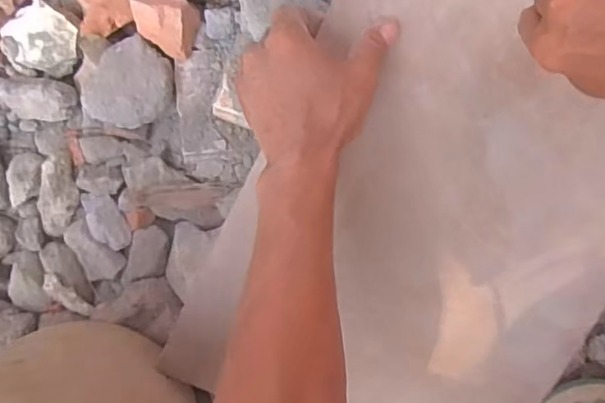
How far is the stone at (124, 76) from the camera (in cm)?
46.6
